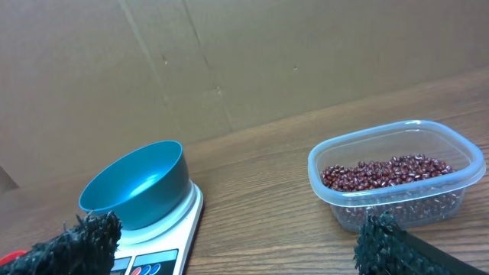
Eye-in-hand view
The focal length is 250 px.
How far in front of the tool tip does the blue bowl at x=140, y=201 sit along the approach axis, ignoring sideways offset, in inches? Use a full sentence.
Along where the gripper points, the separation between its tips and the blue bowl at x=140, y=201 is 7.3 inches.

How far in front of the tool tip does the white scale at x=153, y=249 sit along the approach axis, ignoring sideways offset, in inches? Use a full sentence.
Along where the gripper points, the separation between its tips and the white scale at x=153, y=249 is 6.7 inches.

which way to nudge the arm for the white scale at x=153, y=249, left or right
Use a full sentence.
The lateral correction needed for the white scale at x=153, y=249 is to the left.

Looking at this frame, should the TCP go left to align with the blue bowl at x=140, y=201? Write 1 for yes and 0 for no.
1

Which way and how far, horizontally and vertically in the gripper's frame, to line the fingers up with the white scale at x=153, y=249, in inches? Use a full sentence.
In the gripper frame, pointing the fingers straight at the white scale at x=153, y=249 calls for a shift of 4.8 inches to the left and 8.2 inches down.

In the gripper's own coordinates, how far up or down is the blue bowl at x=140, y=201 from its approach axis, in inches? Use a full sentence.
The up/down offset of the blue bowl at x=140, y=201 from the tool axis, in the tool frame, is 5.5 inches down.

